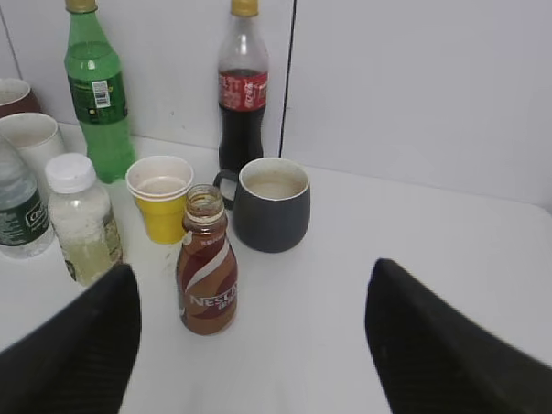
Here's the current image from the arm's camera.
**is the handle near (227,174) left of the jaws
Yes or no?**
yes

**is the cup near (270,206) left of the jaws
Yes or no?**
no

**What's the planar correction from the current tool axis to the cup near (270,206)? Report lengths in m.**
right 0.020, down 0.123

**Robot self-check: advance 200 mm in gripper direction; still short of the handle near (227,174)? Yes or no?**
yes

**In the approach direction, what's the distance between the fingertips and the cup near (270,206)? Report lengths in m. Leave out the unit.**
0.322

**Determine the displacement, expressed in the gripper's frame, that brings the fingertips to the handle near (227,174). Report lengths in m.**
left 0.027, down 0.112, forward 0.387

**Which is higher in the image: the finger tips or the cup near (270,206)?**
the cup near (270,206)

